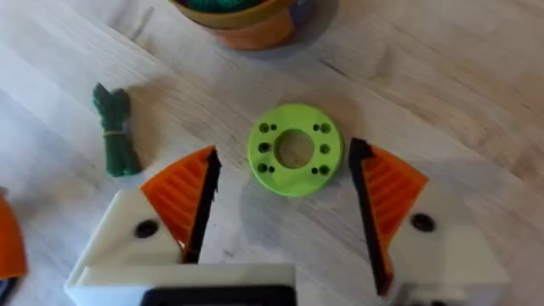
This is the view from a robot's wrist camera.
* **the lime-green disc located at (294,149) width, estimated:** 9.0 centimetres
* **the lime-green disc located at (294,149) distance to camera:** 31.8 centimetres
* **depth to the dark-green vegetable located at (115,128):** 33.7 centimetres
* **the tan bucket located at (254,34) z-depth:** 28.6 centimetres
